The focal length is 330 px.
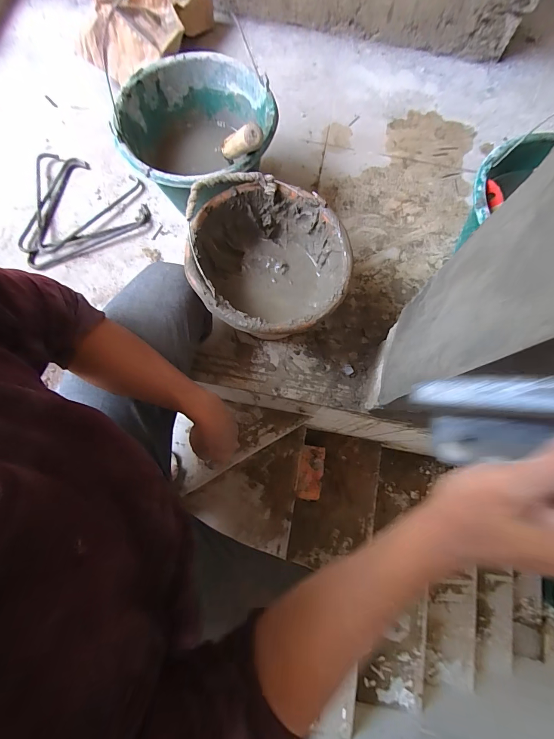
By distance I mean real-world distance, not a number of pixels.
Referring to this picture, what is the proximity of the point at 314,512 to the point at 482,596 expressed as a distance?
0.983 meters

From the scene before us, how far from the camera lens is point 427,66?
32.63 inches

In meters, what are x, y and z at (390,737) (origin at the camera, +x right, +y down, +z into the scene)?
(0.323, 1.051, 0.906)

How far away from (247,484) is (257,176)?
2.342 feet

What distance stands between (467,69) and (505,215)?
895mm

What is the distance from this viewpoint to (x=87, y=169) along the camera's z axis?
70.4cm

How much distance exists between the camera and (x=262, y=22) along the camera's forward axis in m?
0.822

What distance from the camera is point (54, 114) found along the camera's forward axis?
741 millimetres

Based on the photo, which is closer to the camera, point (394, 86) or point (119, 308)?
point (119, 308)

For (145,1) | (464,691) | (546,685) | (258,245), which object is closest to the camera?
(258,245)

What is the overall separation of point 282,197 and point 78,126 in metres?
0.562

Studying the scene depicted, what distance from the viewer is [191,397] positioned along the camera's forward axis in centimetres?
43.6

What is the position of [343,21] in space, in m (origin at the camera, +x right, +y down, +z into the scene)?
(0.159, -0.831, 0.801)

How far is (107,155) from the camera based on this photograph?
71.5cm

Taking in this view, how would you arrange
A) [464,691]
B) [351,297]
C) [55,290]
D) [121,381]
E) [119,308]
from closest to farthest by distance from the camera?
[55,290] → [121,381] → [119,308] → [351,297] → [464,691]

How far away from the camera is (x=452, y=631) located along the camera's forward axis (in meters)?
1.197

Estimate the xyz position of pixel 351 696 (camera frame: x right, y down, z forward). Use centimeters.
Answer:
(21.0, 92.2, 90.1)

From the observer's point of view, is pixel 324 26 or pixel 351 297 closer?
pixel 351 297

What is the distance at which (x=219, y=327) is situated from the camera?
0.645 metres

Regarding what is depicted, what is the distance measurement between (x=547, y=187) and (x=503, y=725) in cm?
152.8

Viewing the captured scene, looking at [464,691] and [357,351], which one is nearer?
[357,351]

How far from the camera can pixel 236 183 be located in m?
0.513

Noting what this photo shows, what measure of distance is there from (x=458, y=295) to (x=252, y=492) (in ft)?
2.392
